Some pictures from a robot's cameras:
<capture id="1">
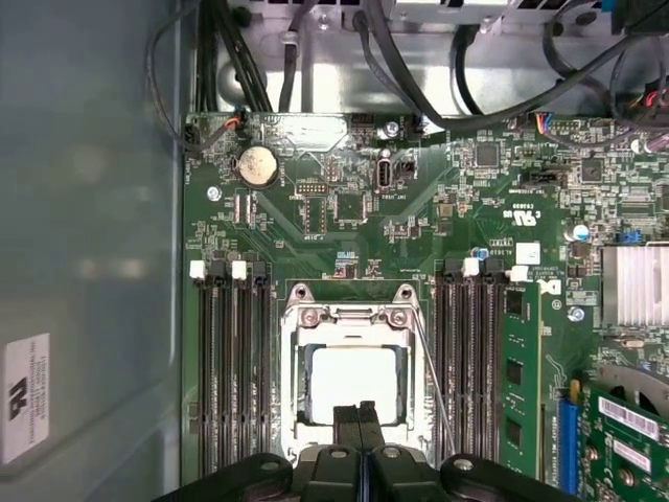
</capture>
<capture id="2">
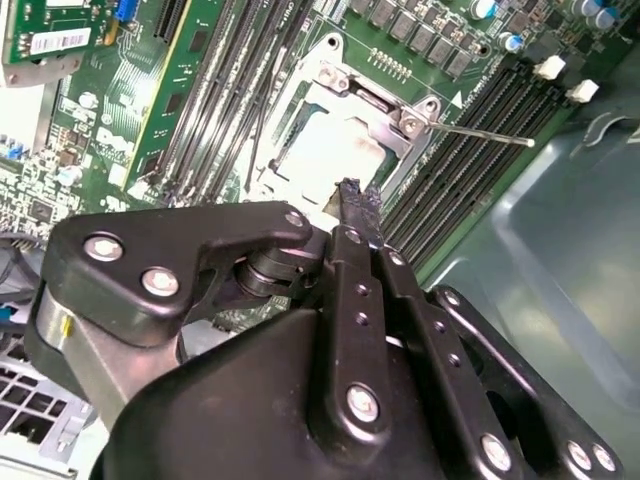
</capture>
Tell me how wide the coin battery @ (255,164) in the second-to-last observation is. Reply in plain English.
20 millimeters
